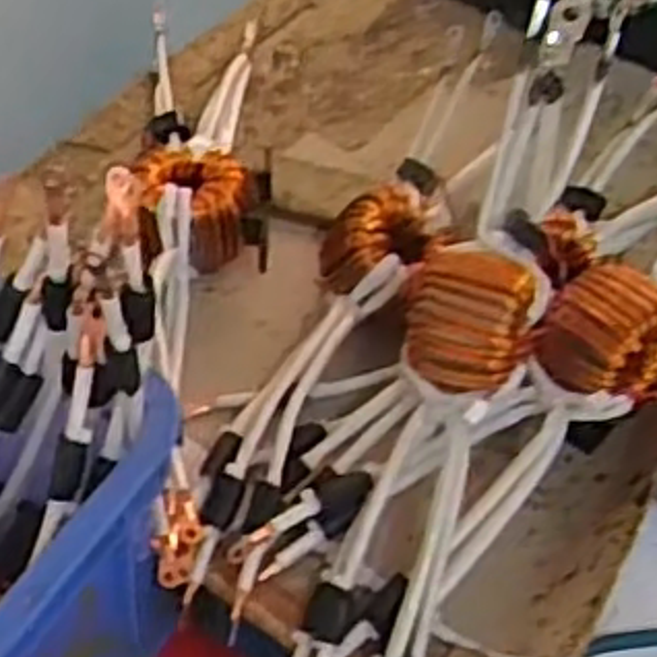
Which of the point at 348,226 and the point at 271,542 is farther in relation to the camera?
the point at 348,226

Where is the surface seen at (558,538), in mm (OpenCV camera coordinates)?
(134, 122, 693)

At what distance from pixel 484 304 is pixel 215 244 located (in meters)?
0.226

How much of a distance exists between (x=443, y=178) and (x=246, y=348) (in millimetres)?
178

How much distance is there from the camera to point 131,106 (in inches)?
36.50

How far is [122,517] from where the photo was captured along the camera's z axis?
554 millimetres

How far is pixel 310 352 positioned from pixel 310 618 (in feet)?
0.558

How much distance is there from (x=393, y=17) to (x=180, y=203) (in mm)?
351

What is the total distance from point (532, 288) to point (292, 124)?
0.343 m

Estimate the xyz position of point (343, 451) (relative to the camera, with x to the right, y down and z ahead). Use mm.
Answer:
(9, 73, 705)

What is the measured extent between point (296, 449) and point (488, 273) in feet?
0.514

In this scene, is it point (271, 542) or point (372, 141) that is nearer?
point (271, 542)

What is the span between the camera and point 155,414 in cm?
57.0

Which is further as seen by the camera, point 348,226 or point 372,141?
point 372,141

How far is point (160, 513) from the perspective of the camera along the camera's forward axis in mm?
644

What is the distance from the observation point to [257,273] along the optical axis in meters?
0.829

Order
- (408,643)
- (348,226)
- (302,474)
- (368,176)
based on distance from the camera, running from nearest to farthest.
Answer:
(408,643) → (302,474) → (348,226) → (368,176)

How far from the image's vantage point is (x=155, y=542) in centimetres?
64.7

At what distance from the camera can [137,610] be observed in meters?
0.650

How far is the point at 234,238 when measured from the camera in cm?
82.0

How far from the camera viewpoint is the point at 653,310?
68.9 centimetres

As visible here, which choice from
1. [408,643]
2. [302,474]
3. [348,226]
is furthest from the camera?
[348,226]

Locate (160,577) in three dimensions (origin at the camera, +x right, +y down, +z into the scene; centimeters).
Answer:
(-9.1, 13.5, 63.7)
